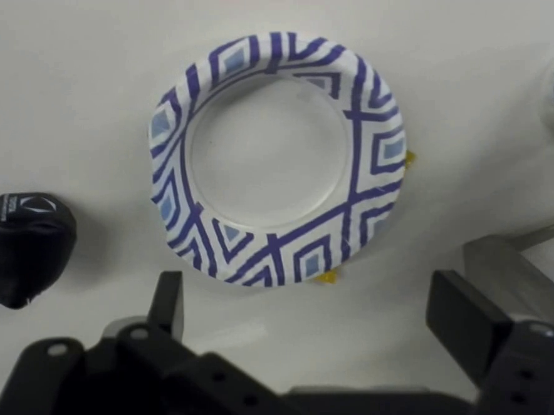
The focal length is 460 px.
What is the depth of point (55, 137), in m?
0.274
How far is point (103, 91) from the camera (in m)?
0.263
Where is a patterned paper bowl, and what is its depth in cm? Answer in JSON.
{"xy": [262, 235], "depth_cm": 30.9}
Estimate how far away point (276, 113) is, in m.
0.276
